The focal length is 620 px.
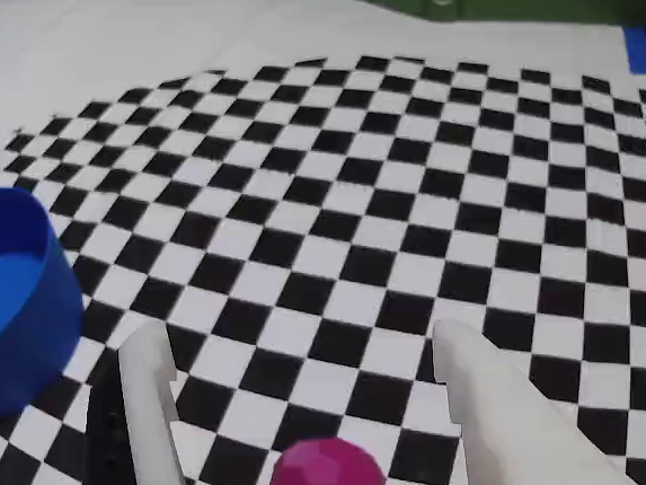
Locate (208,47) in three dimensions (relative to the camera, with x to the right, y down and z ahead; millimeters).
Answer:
(-83, -134, 406)

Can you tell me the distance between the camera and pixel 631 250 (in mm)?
250

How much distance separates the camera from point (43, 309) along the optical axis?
206 millimetres

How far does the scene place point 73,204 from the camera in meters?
0.293

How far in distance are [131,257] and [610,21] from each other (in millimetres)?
389

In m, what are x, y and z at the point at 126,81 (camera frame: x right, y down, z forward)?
(-0.134, -0.106, 0.381)

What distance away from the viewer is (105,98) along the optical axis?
14.52 inches

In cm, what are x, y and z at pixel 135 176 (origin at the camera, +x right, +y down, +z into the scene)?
(-9.8, -3.4, 30.6)

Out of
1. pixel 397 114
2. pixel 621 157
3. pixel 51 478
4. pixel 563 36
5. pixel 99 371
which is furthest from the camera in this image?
pixel 563 36

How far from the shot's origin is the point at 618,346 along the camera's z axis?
0.704 ft

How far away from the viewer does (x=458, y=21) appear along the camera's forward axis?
41.7cm

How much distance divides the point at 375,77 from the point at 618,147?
0.150 meters

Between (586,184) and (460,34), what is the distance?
0.170 m

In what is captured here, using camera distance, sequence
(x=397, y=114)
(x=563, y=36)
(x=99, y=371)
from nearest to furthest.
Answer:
(x=99, y=371) < (x=397, y=114) < (x=563, y=36)

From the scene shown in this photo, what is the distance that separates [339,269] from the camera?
0.838ft

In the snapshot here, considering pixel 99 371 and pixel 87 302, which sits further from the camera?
pixel 87 302

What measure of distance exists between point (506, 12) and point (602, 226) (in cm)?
22.0

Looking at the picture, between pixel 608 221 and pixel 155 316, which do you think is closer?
pixel 155 316

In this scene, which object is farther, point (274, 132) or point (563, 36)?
point (563, 36)

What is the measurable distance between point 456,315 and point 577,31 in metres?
0.291

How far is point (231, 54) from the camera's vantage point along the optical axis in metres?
0.394

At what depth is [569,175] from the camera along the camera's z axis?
289 mm

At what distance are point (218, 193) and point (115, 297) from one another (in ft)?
0.244
